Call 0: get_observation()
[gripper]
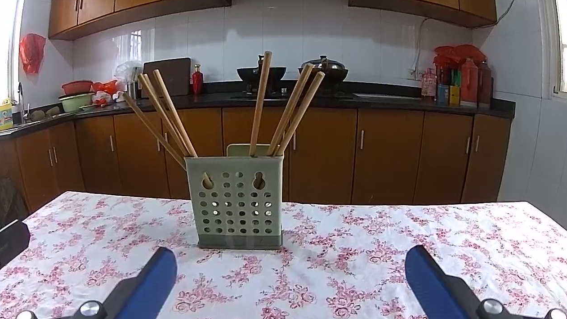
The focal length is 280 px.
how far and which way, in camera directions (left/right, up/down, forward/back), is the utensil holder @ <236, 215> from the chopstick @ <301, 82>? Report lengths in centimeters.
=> Left by 9 cm / down by 15 cm / forward by 9 cm.
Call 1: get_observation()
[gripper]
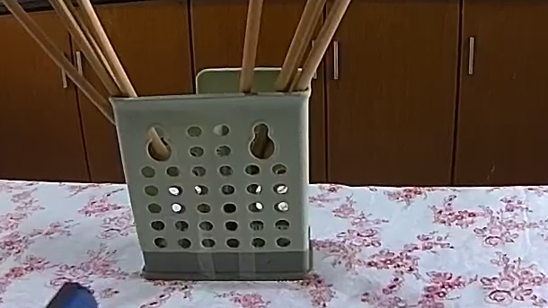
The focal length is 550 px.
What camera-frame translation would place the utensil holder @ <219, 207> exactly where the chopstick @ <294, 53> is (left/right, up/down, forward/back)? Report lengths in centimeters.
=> Right by 5 cm / up by 10 cm / back by 4 cm.
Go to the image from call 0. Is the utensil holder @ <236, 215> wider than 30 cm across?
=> No.
